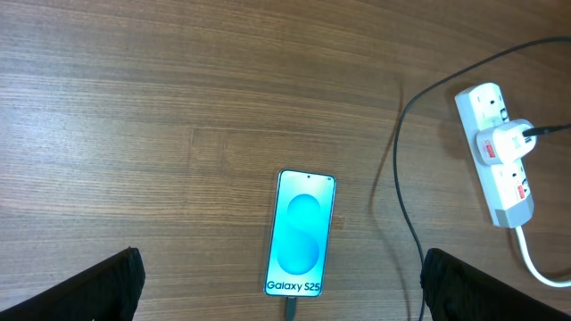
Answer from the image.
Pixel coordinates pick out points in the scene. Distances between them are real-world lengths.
1. Quick check: how far is the spot at <352, 98> from the spot at <13, 75>? Tell me briefly.
The distance is about 14.2 inches.
2. From the camera, how far is the spot at <469, 236>? Tell me briefly.
That's 16.3 inches.
3. Ranking the spot at <512, 196> and the spot at <87, 288> by distance from the camera, which comes out farther? Tell me briefly.
That would be the spot at <512, 196>.
4. So how far away from us is the spot at <87, 164> in this picture? Tell me briefly.
Around 11.5 inches.
